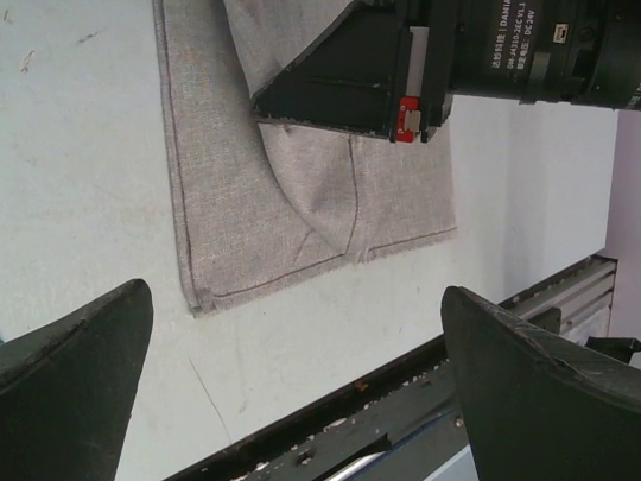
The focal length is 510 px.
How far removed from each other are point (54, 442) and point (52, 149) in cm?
18.8

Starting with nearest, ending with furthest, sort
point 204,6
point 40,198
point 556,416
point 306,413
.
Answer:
1. point 556,416
2. point 40,198
3. point 204,6
4. point 306,413

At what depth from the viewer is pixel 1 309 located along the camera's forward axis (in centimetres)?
23.6

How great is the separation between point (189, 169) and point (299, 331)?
14.9cm

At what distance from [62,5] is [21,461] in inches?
8.81

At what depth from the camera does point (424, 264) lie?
0.468m

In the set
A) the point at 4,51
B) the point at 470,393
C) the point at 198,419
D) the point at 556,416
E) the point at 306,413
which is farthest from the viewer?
the point at 306,413

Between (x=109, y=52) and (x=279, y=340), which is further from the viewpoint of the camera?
(x=279, y=340)

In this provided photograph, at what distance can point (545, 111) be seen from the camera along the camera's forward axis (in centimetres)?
57.8

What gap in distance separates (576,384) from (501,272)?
0.517 m

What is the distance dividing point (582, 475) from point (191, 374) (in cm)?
27.2

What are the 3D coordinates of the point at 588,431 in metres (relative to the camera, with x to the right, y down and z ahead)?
(0.039, 0.028, 0.076)

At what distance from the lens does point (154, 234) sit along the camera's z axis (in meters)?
0.284

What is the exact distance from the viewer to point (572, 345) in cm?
10.0

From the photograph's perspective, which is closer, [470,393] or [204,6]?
[470,393]

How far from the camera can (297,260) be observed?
36.0 centimetres

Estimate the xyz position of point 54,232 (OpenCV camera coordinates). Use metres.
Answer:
(-0.133, -0.004, 0.247)

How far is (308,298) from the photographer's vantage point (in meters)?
0.375

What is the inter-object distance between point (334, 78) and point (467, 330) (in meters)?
0.166

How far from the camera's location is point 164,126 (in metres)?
0.277

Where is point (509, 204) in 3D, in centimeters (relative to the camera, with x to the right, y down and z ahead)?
(20.3, -3.9, 55.7)

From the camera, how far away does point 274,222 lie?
13.44 inches

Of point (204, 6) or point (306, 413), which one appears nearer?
point (204, 6)
